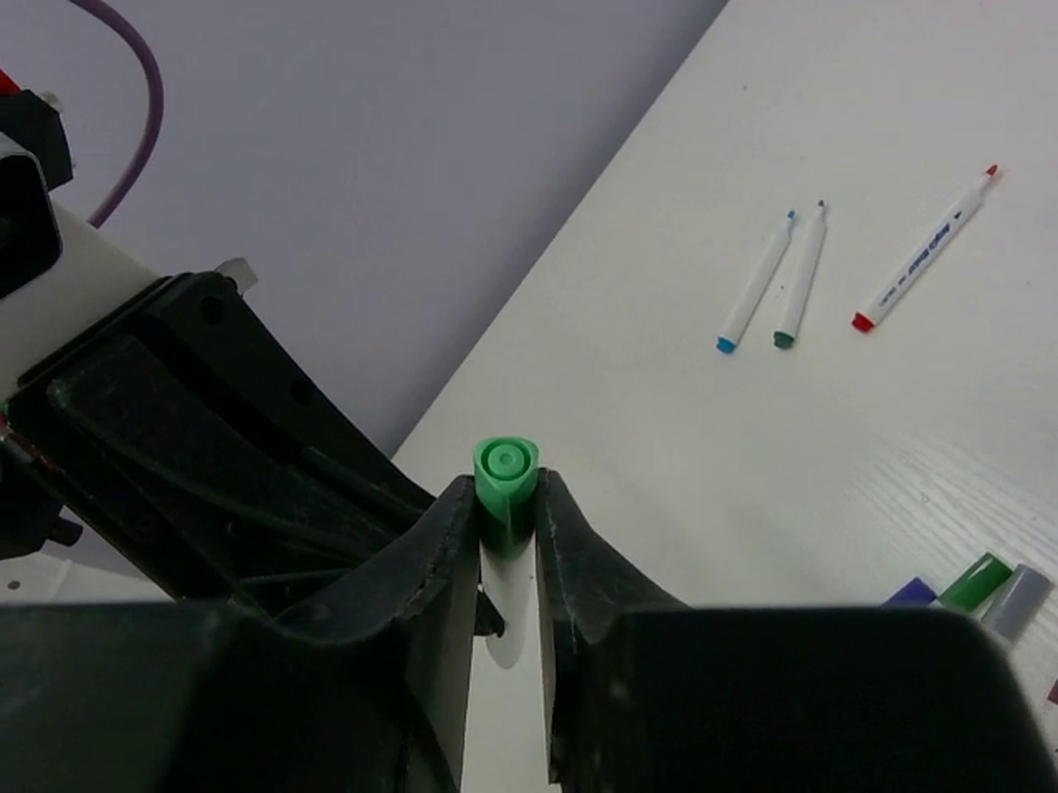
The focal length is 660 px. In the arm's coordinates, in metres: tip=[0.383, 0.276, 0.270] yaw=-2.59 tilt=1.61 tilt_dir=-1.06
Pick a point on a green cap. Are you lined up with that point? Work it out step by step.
Green cap: at (505, 461)
Where the gripper would land if it went straight down: (926, 718)
Offset right in the picture ≈ 0.014 m, ignoring height (the point only appears left of the landing spot because of the viewpoint)
Offset up in the picture ≈ -0.009 m, ignoring height (the point only appears above the landing spot because of the viewpoint)
Picture right, in the arm's axes = (cos(yaw), sin(yaw)) = (cos(-2.59), sin(-2.59)) = (-0.852, -0.524)
Picture up, in the arm's axes = (-sin(yaw), cos(yaw)) = (0.524, -0.852)
Move = offset right * picture right + offset up * picture up = 0.014 * (-0.852, -0.524) + (-0.009) * (0.524, -0.852) = (-0.017, 0.000) m
New position = tip + move = (0.383, 0.276) + (-0.017, 0.000) = (0.366, 0.276) m
Length of the move = sqrt((-0.017)^2 + 0.000^2) = 0.017 m
Lined up (within 0.02 m)? 0.017 < 0.02, so yes
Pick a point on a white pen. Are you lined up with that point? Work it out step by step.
White pen: at (872, 313)
Where the gripper would land if it went straight down: (926, 718)
Offset right in the picture ≈ 0.059 m, ignoring height (the point only appears left of the landing spot because of the viewpoint)
Offset up in the picture ≈ 0.203 m
Picture right, in the arm's axes = (cos(yaw), sin(yaw)) = (cos(-2.59), sin(-2.59)) = (-0.852, -0.524)
Picture up, in the arm's axes = (-sin(yaw), cos(yaw)) = (0.524, -0.852)
Move = offset right * picture right + offset up * picture up = 0.059 * (-0.852, -0.524) + 0.203 * (0.524, -0.852) = (0.056, -0.204) m
New position = tip + move = (0.383, 0.276) + (0.056, -0.204) = (0.439, 0.072) m
Length of the move = sqrt(0.056^2 + (-0.204)^2) = 0.212 m
Lined up (within 0.02 m)? 0.212 >= 0.02, so no
